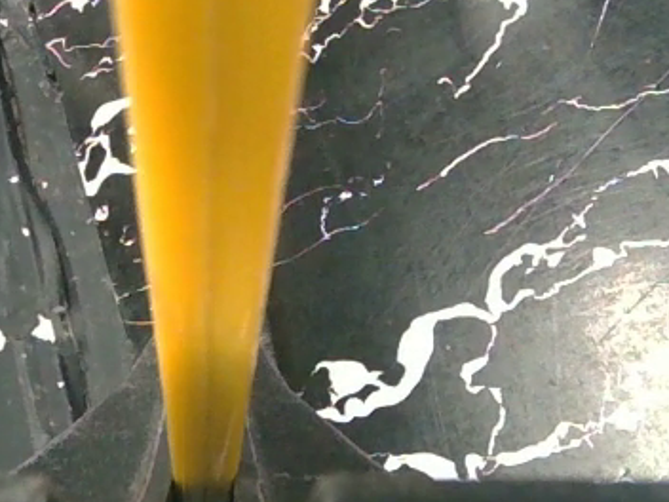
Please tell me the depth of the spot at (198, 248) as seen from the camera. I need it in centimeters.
6.3 centimeters
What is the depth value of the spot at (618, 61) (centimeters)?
31.2 centimeters
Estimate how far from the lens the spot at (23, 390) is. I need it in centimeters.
33.8 centimeters
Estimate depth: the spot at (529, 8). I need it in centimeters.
32.4 centimeters
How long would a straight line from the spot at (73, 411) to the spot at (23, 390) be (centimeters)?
2.6 centimeters
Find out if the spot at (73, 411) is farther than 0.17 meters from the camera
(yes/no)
yes
